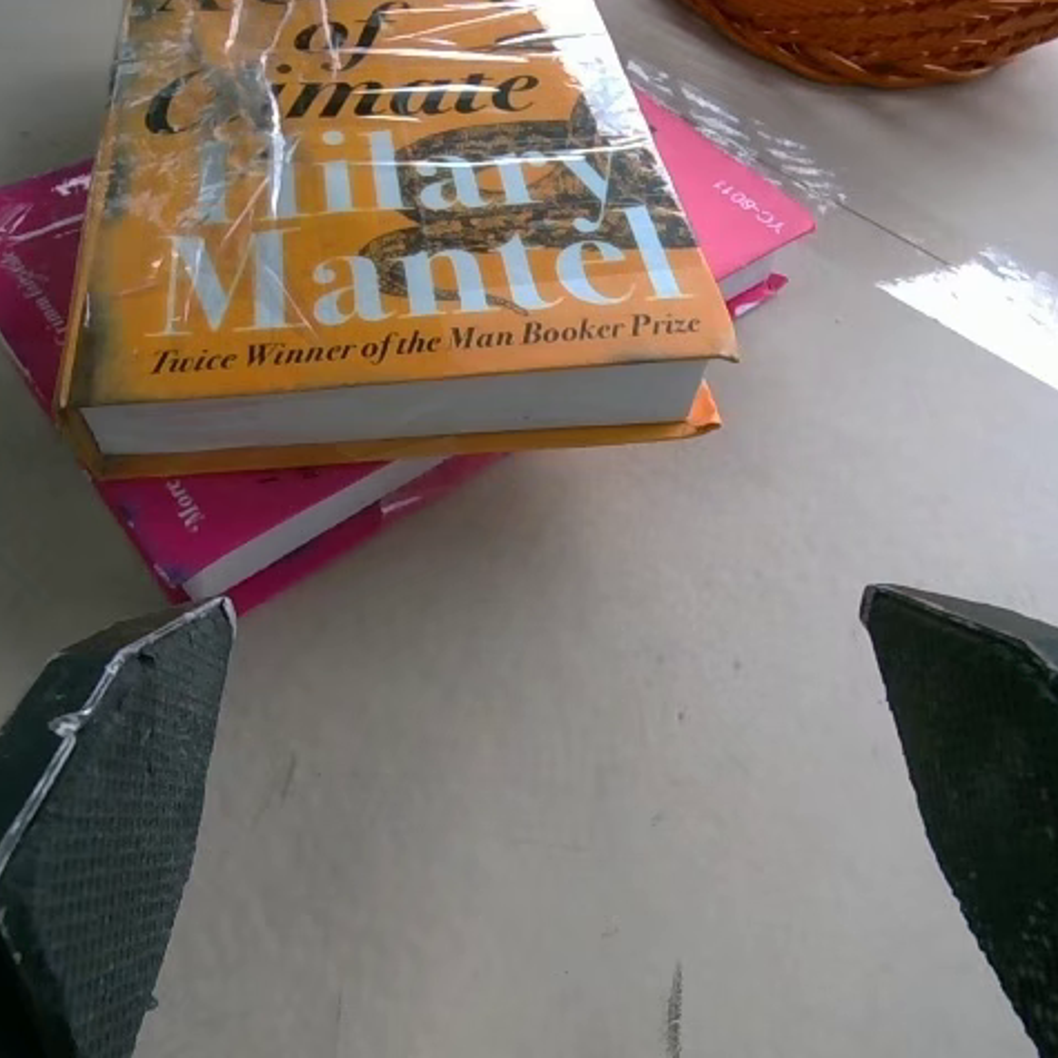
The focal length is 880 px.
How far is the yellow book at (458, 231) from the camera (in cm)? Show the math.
Actual size ~ 12.5 cm
Opposite edges: (85, 231), (689, 231)
Apparent size = 689 - 85 = 604 px
Depth = focal length * actual size / apparent size = 880 * 12.5 / 604 = 18.2 cm
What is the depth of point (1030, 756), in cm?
7.1
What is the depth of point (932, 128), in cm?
32.2
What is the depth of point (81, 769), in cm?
6.6
